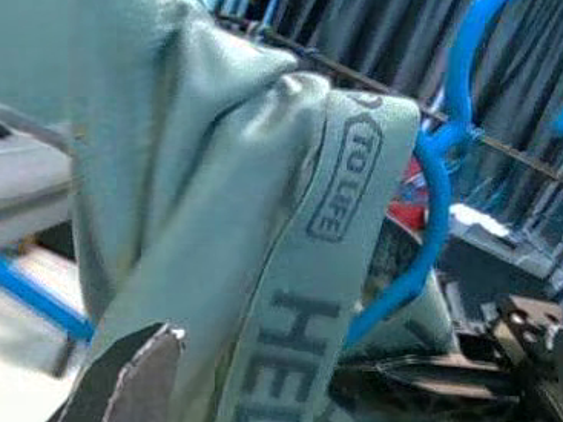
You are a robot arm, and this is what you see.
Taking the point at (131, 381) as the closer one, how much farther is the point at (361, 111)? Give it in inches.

4.0 inches

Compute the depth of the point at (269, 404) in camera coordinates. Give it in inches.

7.7 inches

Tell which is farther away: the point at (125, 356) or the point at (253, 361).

the point at (253, 361)

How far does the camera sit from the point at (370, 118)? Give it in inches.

7.4 inches

